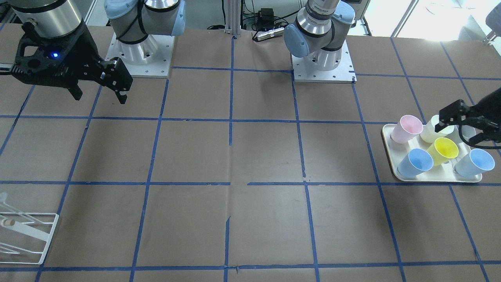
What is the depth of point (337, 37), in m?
0.962
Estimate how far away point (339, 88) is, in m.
1.072
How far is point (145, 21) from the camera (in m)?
0.913
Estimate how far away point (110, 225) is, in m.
0.773
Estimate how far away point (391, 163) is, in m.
0.909
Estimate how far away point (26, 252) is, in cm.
70.9
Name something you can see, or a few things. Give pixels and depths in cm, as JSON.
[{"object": "yellow plastic cup", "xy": [444, 149], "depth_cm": 89.4}, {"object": "white wire cup rack", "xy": [10, 224], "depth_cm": 59.9}, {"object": "aluminium frame post", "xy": [233, 26], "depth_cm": 116.0}, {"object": "pink plastic cup", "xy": [408, 126], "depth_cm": 93.8}, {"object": "black power adapter", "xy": [267, 13], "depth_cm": 225.9}, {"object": "silver metal cylinder", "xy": [263, 36], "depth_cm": 117.1}]
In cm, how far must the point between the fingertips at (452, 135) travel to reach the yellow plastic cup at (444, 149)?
26.0
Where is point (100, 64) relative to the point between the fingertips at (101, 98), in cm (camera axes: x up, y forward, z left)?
4.5, -8.5, -4.3
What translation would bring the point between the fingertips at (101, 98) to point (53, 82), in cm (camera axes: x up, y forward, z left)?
-0.4, -16.7, -2.2
